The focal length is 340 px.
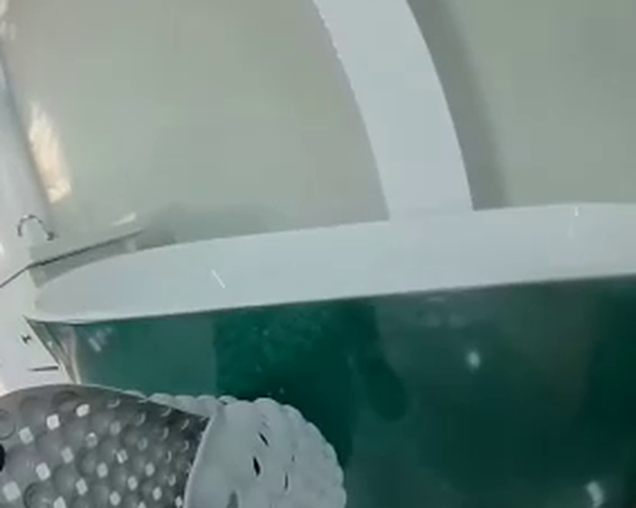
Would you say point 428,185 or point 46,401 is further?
point 428,185

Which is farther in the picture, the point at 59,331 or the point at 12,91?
the point at 12,91

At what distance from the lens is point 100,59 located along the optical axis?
121.5 cm

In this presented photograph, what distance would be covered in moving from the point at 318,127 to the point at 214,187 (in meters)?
0.41

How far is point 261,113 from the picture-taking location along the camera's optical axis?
3.699 ft

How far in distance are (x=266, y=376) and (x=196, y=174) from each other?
3.488 ft

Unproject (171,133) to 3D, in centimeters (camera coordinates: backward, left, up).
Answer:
(-122.0, 50.9, 47.3)

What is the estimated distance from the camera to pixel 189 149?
1.22 meters

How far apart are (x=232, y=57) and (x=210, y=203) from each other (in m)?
0.51

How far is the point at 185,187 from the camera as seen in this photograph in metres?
1.25

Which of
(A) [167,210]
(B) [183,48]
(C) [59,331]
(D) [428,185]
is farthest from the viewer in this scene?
(A) [167,210]

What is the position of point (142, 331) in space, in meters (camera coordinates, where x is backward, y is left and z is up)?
(-0.337, 0.191, -0.081)

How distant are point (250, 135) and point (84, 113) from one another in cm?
82.1

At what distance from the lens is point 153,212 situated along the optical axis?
4.311ft

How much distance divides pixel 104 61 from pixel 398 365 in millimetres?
1571

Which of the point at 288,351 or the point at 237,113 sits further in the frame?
the point at 237,113

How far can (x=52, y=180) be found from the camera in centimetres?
142.6

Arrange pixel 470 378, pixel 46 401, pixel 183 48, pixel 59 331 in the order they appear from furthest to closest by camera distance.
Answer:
pixel 183 48 → pixel 59 331 → pixel 470 378 → pixel 46 401

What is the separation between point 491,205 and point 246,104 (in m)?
0.79

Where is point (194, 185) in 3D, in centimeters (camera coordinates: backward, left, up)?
(-124.3, 43.9, 27.0)

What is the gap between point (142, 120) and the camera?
1.24m

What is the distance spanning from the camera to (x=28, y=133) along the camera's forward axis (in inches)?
55.39

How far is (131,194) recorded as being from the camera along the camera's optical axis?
1323mm
